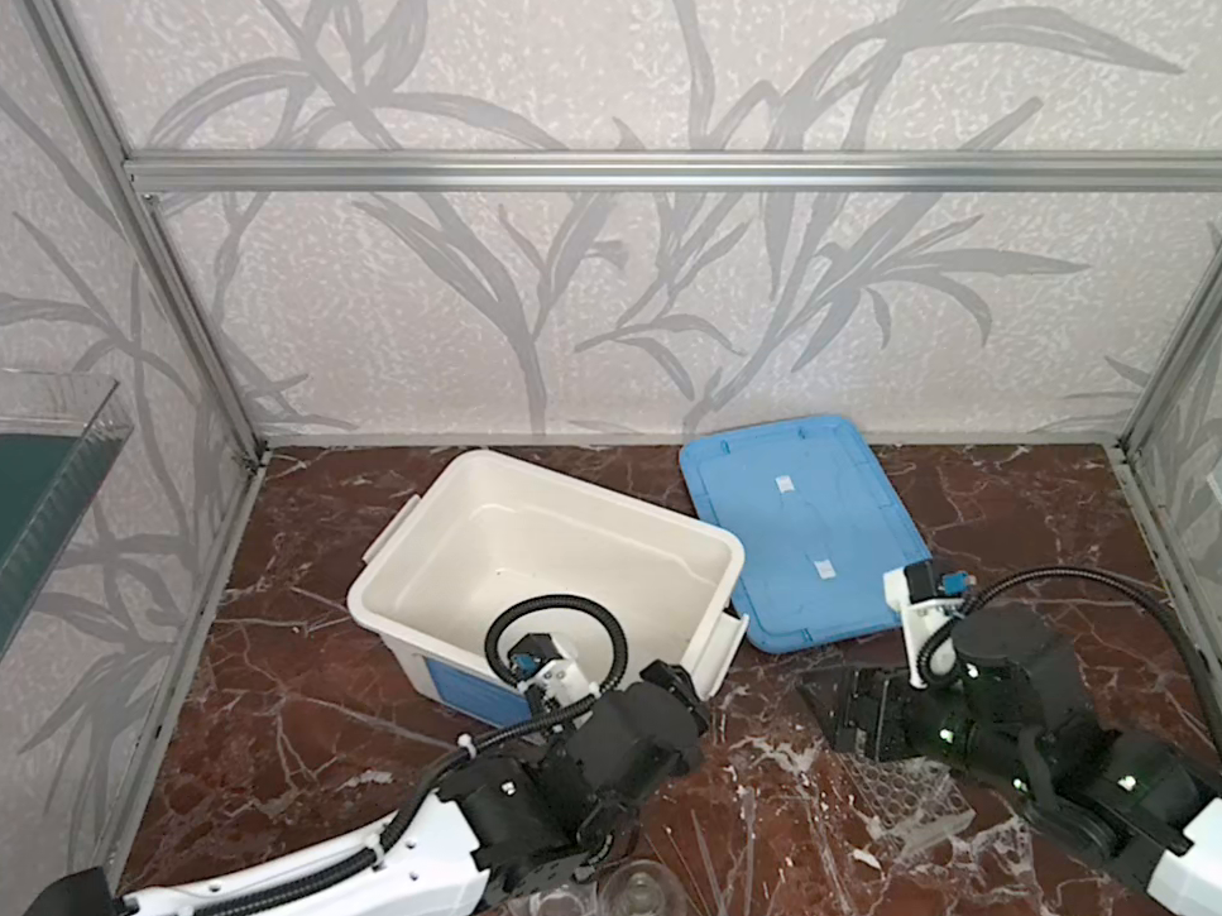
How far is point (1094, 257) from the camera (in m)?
1.081
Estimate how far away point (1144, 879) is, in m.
0.530
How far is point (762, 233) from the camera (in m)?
1.052
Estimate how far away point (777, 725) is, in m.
0.974
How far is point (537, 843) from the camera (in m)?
0.553
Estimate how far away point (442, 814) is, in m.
0.545
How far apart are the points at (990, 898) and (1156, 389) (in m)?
0.705
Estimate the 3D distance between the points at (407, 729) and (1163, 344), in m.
1.017
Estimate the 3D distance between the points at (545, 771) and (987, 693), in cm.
28.7
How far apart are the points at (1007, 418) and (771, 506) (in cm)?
37.3
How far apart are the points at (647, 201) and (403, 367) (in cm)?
38.6
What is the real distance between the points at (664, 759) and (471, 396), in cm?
74.6
